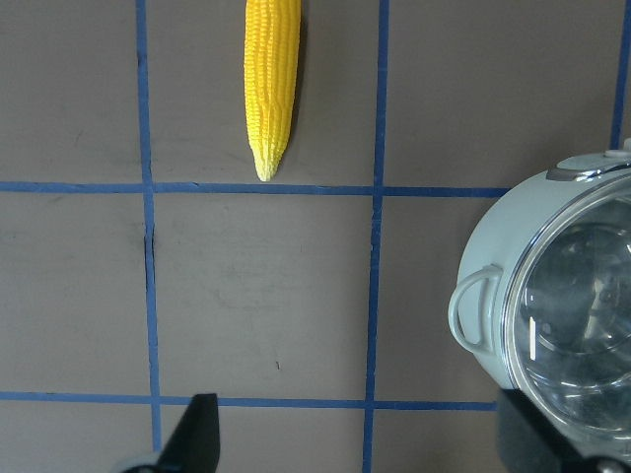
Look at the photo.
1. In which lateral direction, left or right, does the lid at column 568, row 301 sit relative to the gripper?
right
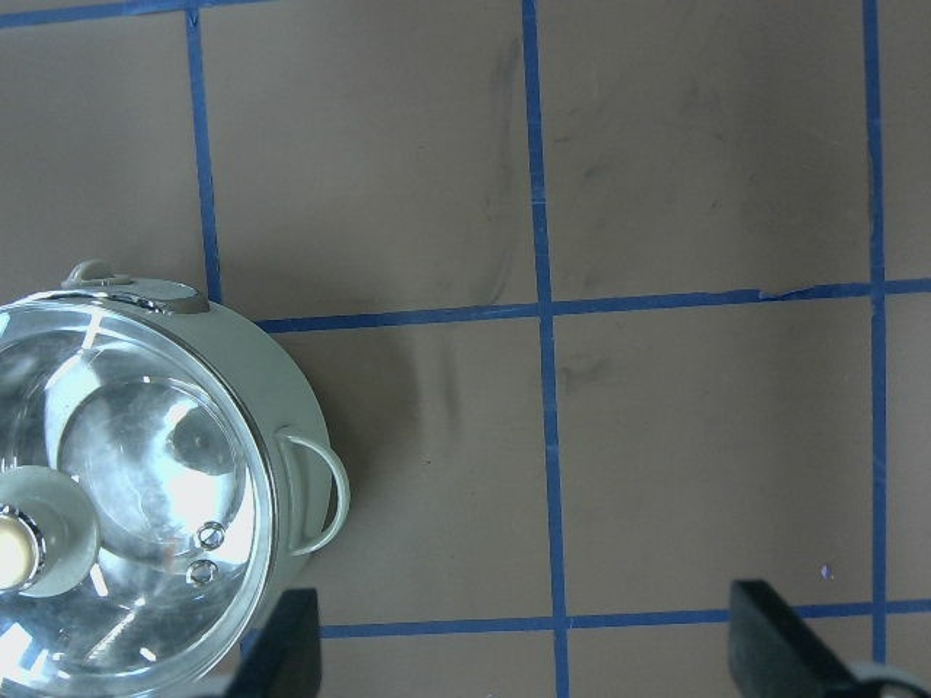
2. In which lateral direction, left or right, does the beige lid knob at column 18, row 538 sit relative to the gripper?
left
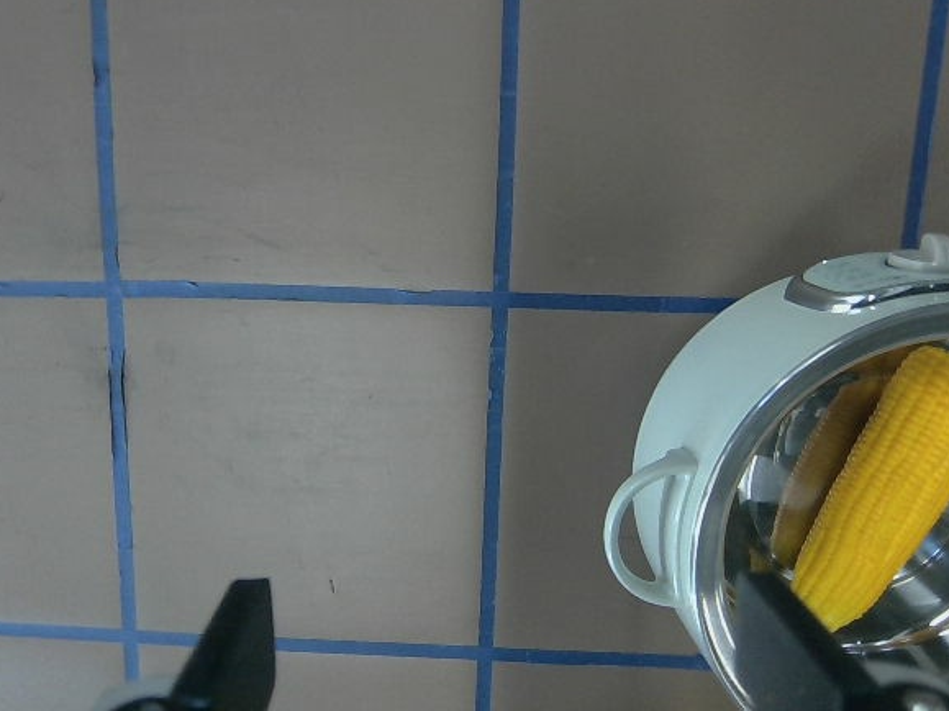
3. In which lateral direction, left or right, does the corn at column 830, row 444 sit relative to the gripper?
right
